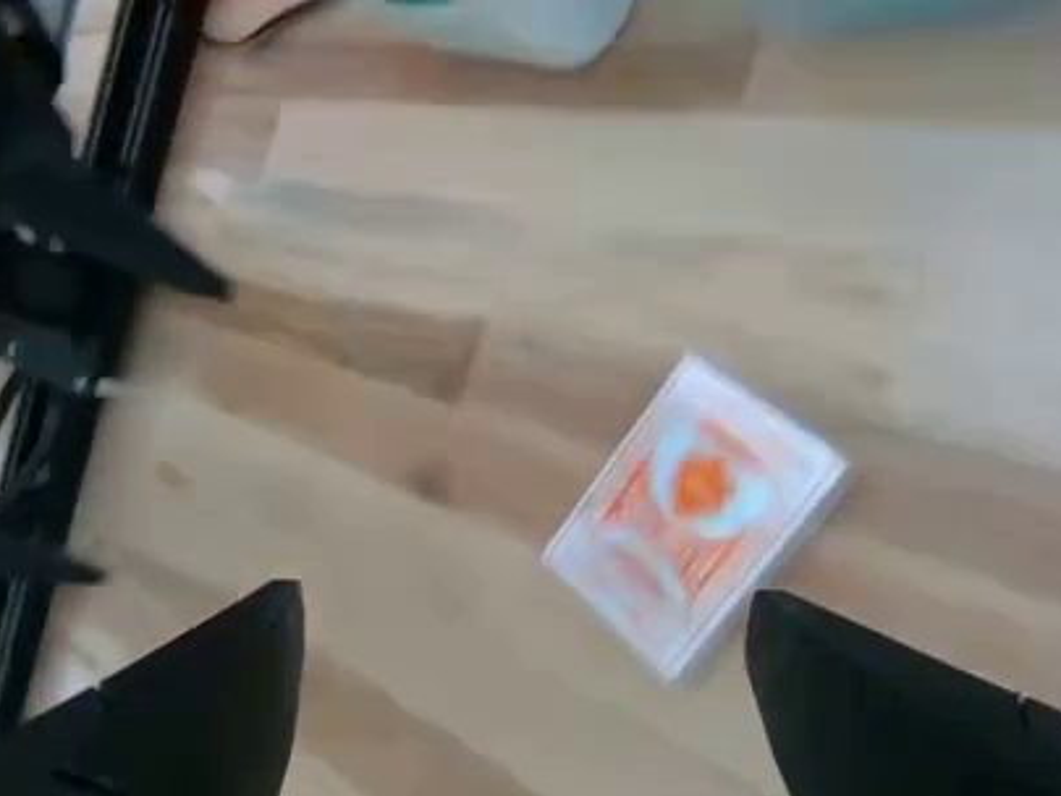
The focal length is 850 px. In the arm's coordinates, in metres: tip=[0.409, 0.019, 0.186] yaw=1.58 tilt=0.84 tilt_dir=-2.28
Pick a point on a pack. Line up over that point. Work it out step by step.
Pack: at (698, 514)
Going straight down, the gripper lands at: (893, 614)
Error right in the picture ~ -0.053 m
Error up in the picture ~ 0.032 m
Picture right, in the arm's axes = (cos(yaw), sin(yaw)) = (cos(1.58), sin(1.58)) = (-0.009, 1.000)
Picture up, in the arm's axes = (-sin(yaw), cos(yaw)) = (-1.000, -0.009)
Move = error right * picture right + error up * picture up = -0.053 * (-0.009, 1.000) + 0.032 * (-1.000, -0.009) = (-0.032, -0.053) m
Target = tip + move = (0.409, 0.019) + (-0.032, -0.053) = (0.377, -0.034) m
Distance to move = sqrt((-0.032)**2 + (-0.053)**2) = 0.062 m
Lined up already (within 0.02 m)? 0.062 >= 0.02, so no
